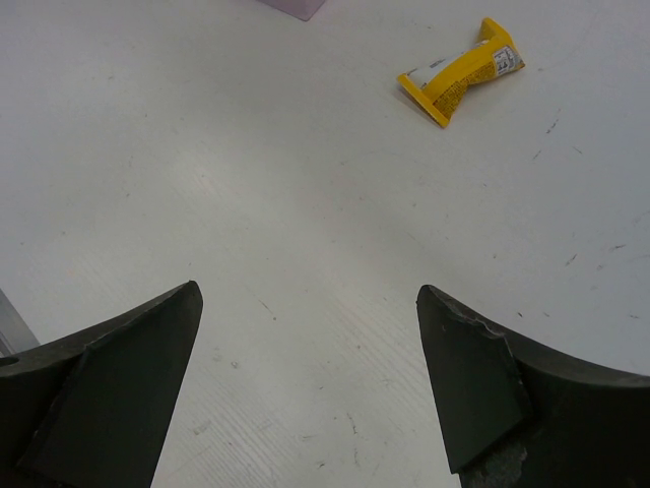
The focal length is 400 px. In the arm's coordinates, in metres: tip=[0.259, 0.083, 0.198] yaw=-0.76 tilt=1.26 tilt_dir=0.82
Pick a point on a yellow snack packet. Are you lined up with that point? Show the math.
Yellow snack packet: at (437, 85)
Going straight down, the gripper lands at: (320, 353)
Error right in the image ~ 0.107 m
Error up in the image ~ 0.243 m
Image right, in the arm's axes = (cos(yaw), sin(yaw)) = (cos(-0.76), sin(-0.76)) = (0.725, -0.689)
Image up, in the arm's axes = (-sin(yaw), cos(yaw)) = (0.689, 0.725)
Move = error right * image right + error up * image up = 0.107 * (0.725, -0.689) + 0.243 * (0.689, 0.725) = (0.245, 0.102) m
New position = tip + move = (0.259, 0.083) + (0.245, 0.102) = (0.504, 0.185) m
Length of the move = sqrt(0.245**2 + 0.102**2) = 0.265 m
Lined up (within 0.02 m)? 0.265 >= 0.02, so no
